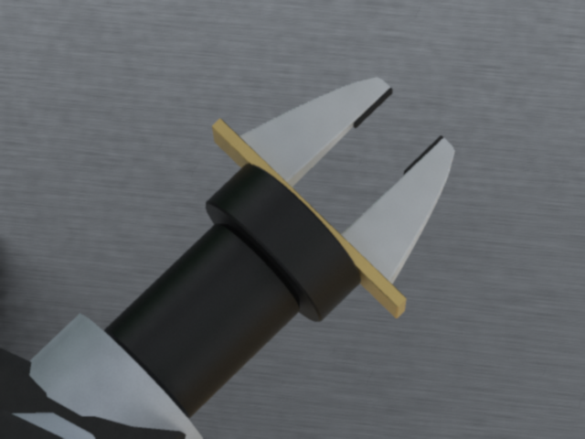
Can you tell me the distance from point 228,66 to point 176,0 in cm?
8.7

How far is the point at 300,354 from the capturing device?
2.067m

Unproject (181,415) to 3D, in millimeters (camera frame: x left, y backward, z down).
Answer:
(48, -1026, 85)

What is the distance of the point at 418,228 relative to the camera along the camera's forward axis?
3.500 feet

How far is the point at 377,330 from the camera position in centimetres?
207.2

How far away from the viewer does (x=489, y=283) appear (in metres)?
2.083

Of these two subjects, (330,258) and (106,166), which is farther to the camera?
(106,166)

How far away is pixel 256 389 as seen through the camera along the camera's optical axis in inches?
80.96

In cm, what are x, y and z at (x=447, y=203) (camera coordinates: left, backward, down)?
(-13.8, -211.9, -1.4)

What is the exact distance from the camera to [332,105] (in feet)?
3.556

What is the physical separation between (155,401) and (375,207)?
5.39 inches

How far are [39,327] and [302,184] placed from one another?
0.267 m

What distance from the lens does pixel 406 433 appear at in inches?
79.90

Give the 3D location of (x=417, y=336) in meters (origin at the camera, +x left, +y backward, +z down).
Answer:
(-0.108, -2.067, 0.101)

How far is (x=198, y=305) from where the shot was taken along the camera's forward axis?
3.403ft

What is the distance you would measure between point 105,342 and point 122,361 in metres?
0.012

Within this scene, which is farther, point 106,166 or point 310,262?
point 106,166

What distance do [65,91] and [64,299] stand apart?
20.9 centimetres

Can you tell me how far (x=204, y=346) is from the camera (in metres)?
1.036

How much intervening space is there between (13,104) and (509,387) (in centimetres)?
53.2
